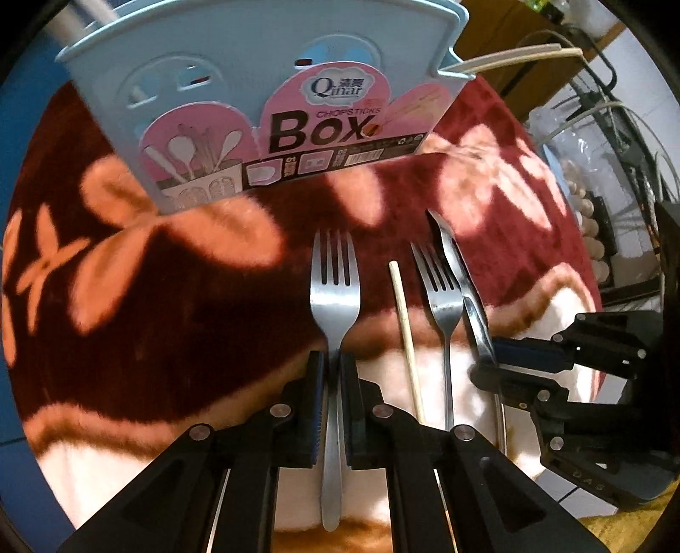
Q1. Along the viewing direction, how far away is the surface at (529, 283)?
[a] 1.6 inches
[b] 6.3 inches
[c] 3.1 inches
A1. [b]

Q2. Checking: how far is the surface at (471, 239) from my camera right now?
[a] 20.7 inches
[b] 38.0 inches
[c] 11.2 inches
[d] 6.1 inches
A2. [d]

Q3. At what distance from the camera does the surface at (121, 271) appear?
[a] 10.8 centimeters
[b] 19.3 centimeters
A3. [a]

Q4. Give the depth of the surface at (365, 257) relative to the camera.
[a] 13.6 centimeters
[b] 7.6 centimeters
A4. [a]

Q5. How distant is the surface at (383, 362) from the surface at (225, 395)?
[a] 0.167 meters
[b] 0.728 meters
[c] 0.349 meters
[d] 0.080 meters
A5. [d]

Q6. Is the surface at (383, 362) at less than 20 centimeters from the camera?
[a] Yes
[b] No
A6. [a]

